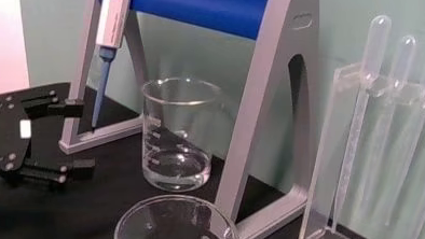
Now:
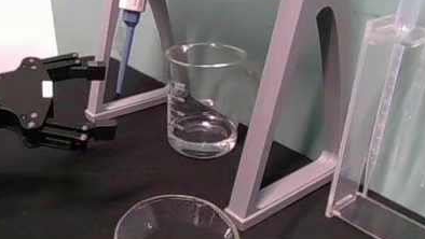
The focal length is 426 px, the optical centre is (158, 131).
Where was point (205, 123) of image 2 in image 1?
[179, 156]
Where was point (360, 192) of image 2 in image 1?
[329, 226]
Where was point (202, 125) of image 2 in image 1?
[176, 158]
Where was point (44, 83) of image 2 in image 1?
[22, 122]
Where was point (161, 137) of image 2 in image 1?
[135, 169]
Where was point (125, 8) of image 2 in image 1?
[102, 44]
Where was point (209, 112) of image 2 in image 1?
[183, 144]
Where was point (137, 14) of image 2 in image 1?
[114, 50]
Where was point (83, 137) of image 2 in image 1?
[62, 178]
